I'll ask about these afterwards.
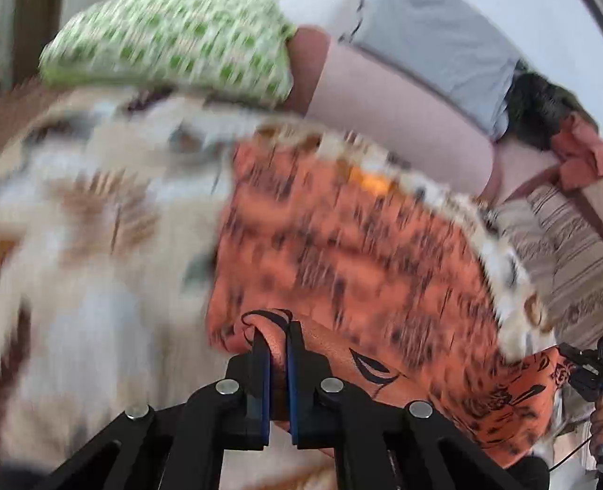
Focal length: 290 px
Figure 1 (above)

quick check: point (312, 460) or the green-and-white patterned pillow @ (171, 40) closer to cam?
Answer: Point (312, 460)
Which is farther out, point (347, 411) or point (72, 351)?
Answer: Point (72, 351)
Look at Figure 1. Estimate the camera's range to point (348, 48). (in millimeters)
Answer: 643 mm
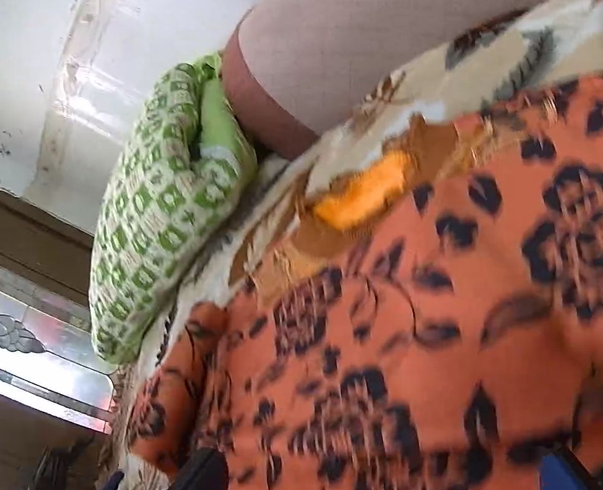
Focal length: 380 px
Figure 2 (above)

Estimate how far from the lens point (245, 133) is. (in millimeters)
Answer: 568 mm
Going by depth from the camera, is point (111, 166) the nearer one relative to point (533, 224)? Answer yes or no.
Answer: No
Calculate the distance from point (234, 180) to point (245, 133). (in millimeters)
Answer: 118 mm
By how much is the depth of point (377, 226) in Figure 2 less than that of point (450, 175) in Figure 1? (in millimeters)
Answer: 547 mm
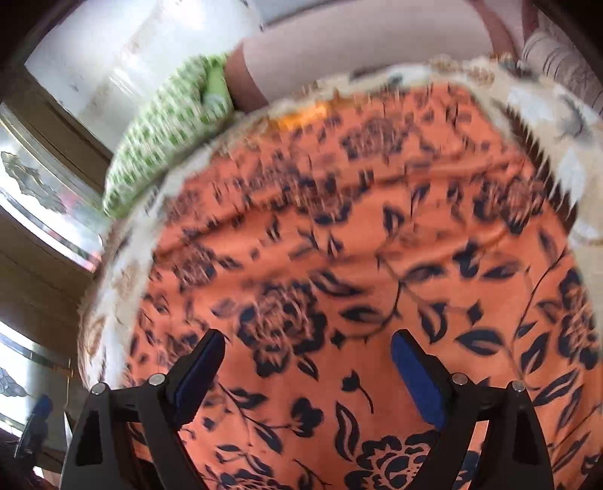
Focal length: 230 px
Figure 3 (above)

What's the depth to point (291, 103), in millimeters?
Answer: 397 mm
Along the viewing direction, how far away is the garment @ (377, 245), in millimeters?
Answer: 178 mm
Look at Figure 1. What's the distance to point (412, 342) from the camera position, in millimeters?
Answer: 305 mm
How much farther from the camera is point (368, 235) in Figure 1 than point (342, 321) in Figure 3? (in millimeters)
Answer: 234 mm
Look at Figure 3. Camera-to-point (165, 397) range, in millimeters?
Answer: 61 mm
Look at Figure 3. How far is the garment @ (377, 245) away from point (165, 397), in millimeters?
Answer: 170 mm
